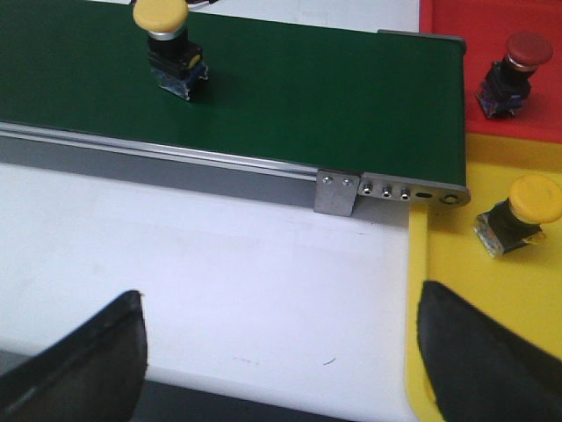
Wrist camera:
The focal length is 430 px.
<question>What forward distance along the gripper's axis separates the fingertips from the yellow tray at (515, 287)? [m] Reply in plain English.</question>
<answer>That'd be 0.210 m.</answer>
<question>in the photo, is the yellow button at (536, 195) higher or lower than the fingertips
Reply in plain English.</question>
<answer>In the photo, the yellow button at (536, 195) appears higher than the fingertips.</answer>
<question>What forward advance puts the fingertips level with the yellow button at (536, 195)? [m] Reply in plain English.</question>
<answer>0.196 m from the fingertips.</answer>
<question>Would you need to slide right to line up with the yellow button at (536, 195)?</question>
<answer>Yes</answer>
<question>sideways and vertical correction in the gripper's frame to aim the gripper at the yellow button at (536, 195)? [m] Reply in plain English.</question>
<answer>You'd move 0.179 m right and 0.035 m down.</answer>
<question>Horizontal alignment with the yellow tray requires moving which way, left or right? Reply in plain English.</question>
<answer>Right, I think.</answer>
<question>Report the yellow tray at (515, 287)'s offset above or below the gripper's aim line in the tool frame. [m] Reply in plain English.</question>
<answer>Go 0.119 m down.</answer>
